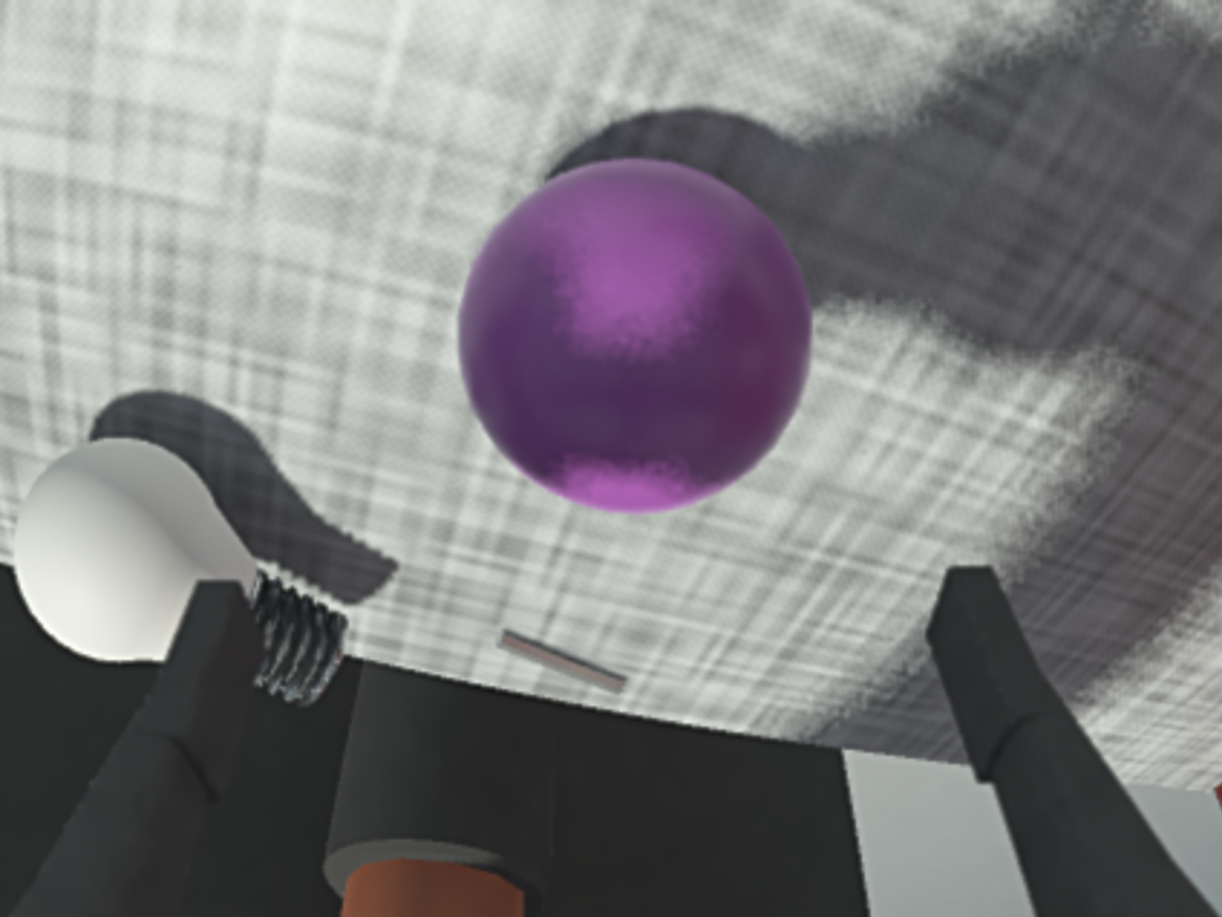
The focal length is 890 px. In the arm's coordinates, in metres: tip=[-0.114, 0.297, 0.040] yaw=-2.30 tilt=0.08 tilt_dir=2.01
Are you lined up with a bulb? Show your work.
Bulb: pixel (142, 560)
Going straight down, the gripper lands at: (597, 477)
Error right in the image ≈ -0.092 m
Error up in the image ≈ -0.035 m
Image right, in the arm's axes = (cos(yaw), sin(yaw)) = (cos(-2.30), sin(-2.30)) = (-0.666, -0.746)
Image up, in the arm's axes = (-sin(yaw), cos(yaw)) = (0.746, -0.666)
Move = error right * image right + error up * image up = -0.092 * (-0.666, -0.746) + (-0.035) * (0.746, -0.666) = (0.035, 0.092) m
Target = tip + move = (-0.114, 0.297) + (0.035, 0.092) = (-0.079, 0.389) m
Length of the move = sqrt(0.035^2 + 0.092^2) = 0.098 m
Lined up (within 0.02 m)? 0.098 >= 0.02, so no
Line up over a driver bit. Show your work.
Driver bit: pixel (560, 661)
Going straight down, the gripper lands at: (597, 477)
Error right in the image ≈ -0.013 m
Error up in the image ≈ -0.112 m
Image right, in the arm's axes = (cos(yaw), sin(yaw)) = (cos(-2.30), sin(-2.30)) = (-0.666, -0.746)
Image up, in the arm's axes = (-sin(yaw), cos(yaw)) = (0.746, -0.666)
Move = error right * image right + error up * image up = -0.013 * (-0.666, -0.746) + (-0.112) * (0.746, -0.666) = (-0.075, 0.084) m
Target = tip + move = (-0.114, 0.297) + (-0.075, 0.084) = (-0.189, 0.381) m
Length of the move = sqrt((-0.075)^2 + 0.084^2) = 0.113 m
Lined up before the move (within 0.02 m)? 0.113 >= 0.02, so no
